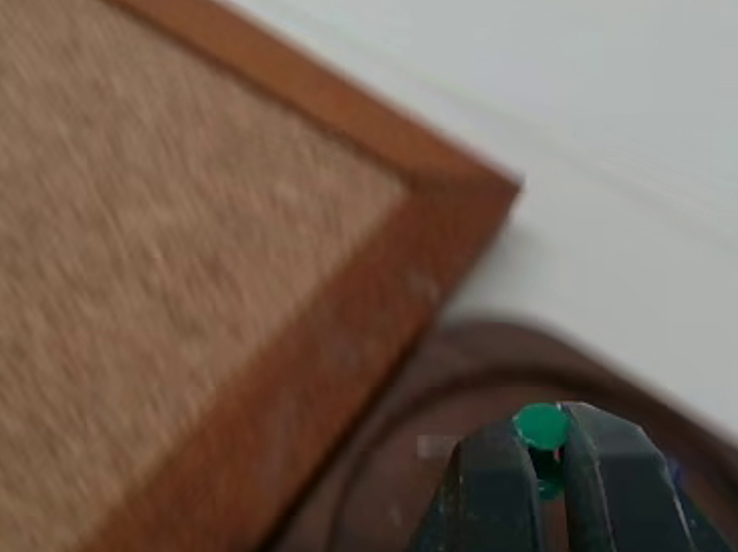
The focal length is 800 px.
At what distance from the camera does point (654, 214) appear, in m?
0.209
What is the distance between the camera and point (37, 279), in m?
0.127
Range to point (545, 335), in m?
0.150
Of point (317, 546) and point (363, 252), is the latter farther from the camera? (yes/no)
Yes.
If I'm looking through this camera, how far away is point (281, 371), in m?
0.126
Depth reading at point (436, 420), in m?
0.130
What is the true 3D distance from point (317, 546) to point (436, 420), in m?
0.031
